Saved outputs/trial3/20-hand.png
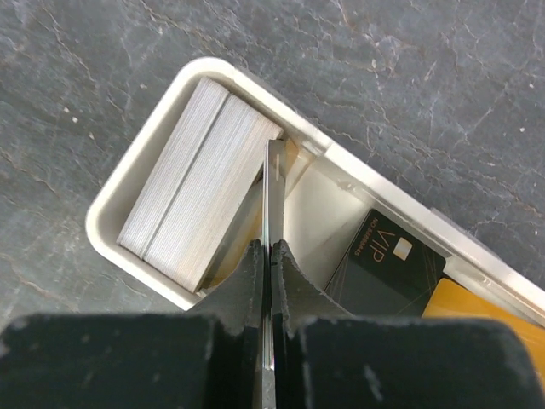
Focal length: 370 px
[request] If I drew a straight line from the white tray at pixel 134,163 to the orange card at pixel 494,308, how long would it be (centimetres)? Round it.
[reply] 20
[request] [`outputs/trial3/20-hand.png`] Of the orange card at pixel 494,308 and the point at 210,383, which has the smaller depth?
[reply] point at 210,383
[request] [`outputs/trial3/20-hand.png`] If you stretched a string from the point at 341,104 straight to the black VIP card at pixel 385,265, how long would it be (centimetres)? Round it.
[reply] 10
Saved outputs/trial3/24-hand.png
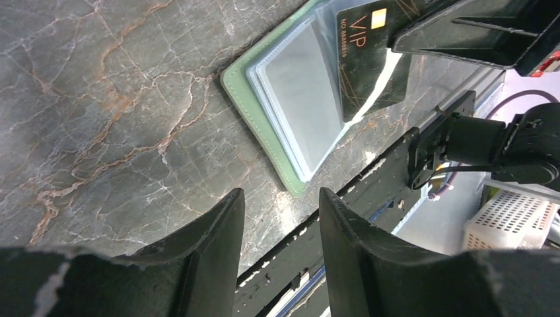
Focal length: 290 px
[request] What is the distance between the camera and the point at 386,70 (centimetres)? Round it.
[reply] 20
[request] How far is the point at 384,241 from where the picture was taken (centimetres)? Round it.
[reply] 8
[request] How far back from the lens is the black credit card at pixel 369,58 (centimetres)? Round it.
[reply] 19
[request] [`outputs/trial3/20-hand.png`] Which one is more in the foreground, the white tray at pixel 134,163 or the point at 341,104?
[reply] white tray at pixel 134,163
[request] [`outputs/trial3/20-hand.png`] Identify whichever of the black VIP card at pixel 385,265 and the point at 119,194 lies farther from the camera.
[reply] black VIP card at pixel 385,265
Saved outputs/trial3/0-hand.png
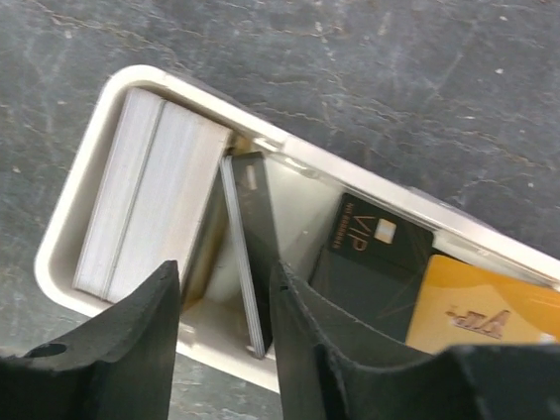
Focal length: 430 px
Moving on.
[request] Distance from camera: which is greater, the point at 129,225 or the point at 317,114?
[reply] point at 317,114
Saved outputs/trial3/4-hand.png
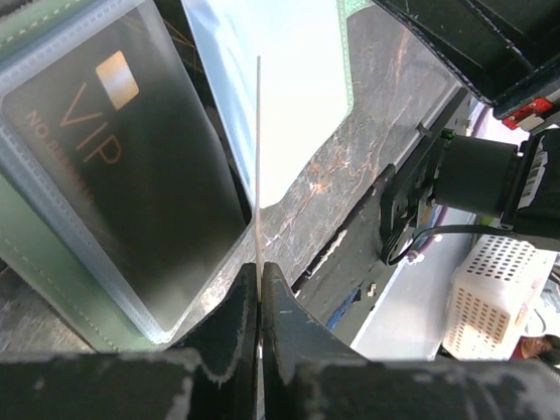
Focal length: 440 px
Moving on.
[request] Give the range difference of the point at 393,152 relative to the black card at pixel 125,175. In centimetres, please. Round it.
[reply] 20
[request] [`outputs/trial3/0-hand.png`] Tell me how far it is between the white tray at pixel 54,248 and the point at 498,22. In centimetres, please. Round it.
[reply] 24
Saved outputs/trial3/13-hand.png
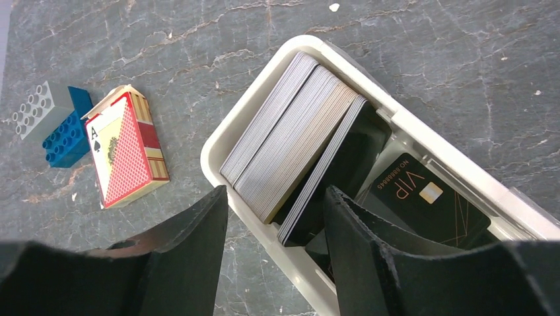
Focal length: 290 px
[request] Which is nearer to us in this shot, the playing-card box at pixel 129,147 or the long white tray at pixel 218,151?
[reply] long white tray
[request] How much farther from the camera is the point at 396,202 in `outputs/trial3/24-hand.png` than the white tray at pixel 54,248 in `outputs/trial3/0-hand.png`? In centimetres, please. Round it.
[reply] 18
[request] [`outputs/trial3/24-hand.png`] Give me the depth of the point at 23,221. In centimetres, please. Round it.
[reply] 11
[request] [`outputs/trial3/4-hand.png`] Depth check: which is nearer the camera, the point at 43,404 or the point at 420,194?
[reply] point at 43,404
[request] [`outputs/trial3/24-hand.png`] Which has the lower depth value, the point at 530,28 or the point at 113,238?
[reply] point at 113,238
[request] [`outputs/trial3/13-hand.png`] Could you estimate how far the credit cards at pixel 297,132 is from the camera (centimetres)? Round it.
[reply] 15
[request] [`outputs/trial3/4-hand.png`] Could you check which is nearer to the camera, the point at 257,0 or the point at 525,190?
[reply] point at 257,0
